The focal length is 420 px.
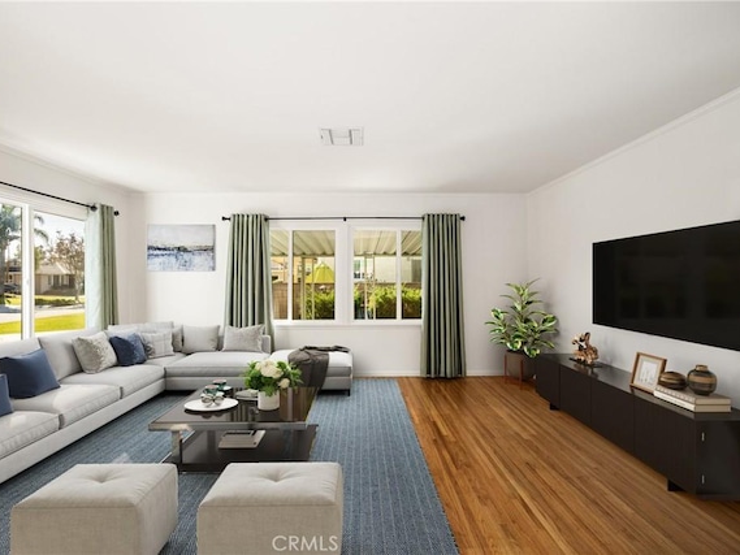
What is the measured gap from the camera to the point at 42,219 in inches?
182

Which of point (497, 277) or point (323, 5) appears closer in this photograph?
point (323, 5)

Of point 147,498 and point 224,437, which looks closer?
point 147,498

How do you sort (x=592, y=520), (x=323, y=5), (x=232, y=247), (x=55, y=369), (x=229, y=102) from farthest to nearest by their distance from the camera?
(x=232, y=247), (x=55, y=369), (x=229, y=102), (x=592, y=520), (x=323, y=5)

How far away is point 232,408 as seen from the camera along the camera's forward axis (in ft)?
10.6

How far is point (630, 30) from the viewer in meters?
2.12

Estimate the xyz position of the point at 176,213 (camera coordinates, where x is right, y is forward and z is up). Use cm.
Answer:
(-279, 607, 92)

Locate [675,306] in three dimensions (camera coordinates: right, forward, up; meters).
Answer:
(2.26, 3.18, -0.21)

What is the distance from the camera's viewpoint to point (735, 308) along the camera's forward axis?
2684 mm

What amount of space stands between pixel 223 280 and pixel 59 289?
1.93 m

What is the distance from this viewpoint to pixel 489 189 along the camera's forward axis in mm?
5916

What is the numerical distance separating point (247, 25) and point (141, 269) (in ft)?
16.3

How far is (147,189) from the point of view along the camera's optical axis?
228 inches

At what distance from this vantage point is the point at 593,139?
3.80 meters

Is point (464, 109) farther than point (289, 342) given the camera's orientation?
No

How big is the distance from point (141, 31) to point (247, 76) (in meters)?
0.61

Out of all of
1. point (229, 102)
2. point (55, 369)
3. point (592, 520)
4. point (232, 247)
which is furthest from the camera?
point (232, 247)

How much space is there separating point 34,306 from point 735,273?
6124mm

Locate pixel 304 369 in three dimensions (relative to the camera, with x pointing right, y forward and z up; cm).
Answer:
(-78, 504, -110)

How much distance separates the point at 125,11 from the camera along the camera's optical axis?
6.31 ft

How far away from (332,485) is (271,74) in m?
2.30

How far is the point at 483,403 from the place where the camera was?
475cm

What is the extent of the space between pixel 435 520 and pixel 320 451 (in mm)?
1205
